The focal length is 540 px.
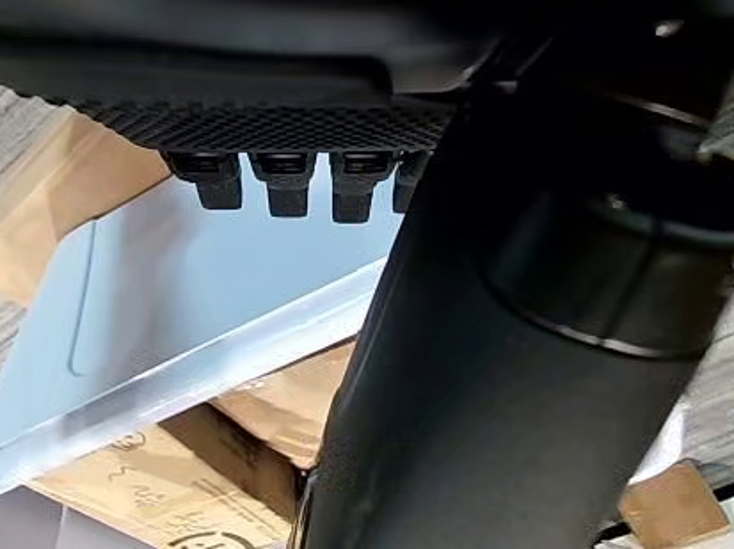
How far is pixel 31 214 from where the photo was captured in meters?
0.606

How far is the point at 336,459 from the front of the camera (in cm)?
7.6

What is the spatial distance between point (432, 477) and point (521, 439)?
0.040ft

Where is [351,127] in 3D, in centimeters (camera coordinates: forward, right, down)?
(8.0, -0.2, -2.2)

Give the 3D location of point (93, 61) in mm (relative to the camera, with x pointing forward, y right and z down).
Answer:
(57, -30, -24)

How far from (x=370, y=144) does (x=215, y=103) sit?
2.9cm

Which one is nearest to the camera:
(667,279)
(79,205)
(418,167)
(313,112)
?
(667,279)

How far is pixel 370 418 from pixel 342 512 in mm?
18

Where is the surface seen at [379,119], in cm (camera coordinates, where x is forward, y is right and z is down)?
(7.5, 0.2, -2.2)

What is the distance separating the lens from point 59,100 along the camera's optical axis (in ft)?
0.223

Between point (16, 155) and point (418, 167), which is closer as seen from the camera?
point (418, 167)

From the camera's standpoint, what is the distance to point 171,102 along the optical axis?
0.222 ft

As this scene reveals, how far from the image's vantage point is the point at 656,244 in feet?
0.154

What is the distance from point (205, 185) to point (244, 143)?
2.14 inches

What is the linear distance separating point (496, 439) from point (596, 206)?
0.088ft

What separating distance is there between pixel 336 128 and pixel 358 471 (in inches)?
1.95

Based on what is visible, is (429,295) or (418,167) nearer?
(429,295)

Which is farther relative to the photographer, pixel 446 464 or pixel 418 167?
pixel 418 167

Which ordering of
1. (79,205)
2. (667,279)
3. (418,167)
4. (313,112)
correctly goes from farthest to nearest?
(79,205) > (418,167) > (313,112) > (667,279)

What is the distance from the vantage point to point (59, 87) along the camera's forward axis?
2.49 inches

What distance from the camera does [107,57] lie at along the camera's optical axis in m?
0.057

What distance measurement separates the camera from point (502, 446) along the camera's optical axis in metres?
0.060

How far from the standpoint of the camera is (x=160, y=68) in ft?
0.192
